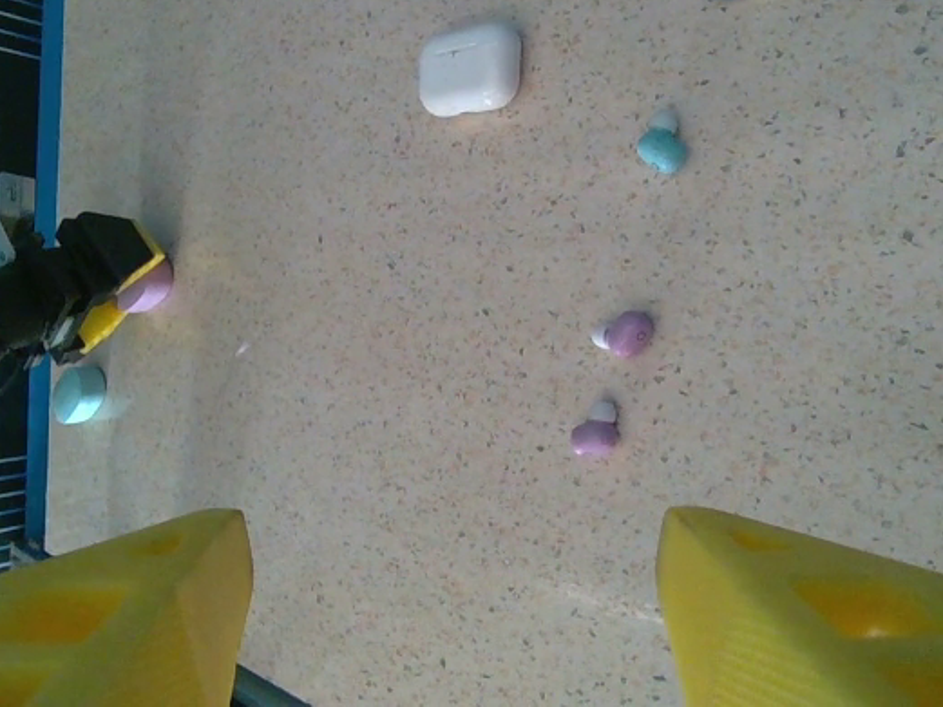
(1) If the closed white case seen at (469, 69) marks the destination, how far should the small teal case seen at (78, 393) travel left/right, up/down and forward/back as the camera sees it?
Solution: Right 32.9 cm, up 20.4 cm, back 25.3 cm.
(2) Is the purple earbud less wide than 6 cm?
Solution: Yep.
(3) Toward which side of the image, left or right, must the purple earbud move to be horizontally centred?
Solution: Left.
